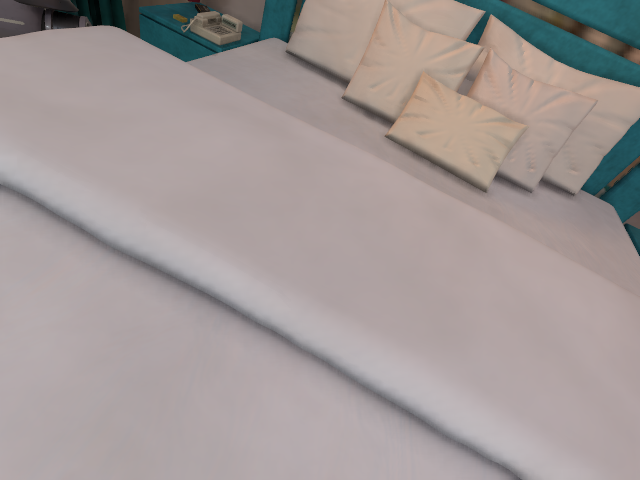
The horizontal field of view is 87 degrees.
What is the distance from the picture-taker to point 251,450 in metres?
0.38

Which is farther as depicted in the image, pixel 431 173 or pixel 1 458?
pixel 431 173

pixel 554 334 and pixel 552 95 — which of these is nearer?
pixel 554 334

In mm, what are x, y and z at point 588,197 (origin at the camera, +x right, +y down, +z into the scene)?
(1177, -186, 1477)

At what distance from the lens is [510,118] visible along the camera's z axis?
120.5 centimetres

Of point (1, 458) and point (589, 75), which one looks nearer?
point (1, 458)

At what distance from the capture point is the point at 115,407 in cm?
36.2

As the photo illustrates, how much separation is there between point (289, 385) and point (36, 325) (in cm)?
30.7

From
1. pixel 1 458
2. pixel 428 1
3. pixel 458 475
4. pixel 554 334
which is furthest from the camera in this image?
pixel 428 1

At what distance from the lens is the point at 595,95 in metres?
1.24

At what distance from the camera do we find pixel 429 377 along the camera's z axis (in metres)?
0.44

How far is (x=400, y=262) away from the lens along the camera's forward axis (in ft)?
1.90

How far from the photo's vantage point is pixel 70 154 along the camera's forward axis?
506mm

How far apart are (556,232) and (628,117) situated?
546 millimetres

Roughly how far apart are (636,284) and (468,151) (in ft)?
2.23

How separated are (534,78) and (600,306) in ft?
3.22

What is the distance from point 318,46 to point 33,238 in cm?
132.2

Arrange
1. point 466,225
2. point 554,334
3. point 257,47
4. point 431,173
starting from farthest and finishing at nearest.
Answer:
1. point 257,47
2. point 431,173
3. point 466,225
4. point 554,334

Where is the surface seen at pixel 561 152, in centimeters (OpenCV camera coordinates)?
(95.1, -34.5, 132.6)

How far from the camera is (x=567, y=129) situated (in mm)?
1199

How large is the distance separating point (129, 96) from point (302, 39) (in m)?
1.02

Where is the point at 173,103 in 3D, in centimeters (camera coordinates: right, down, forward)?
(-30.1, -28.1, 69.3)

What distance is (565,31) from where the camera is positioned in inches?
50.22
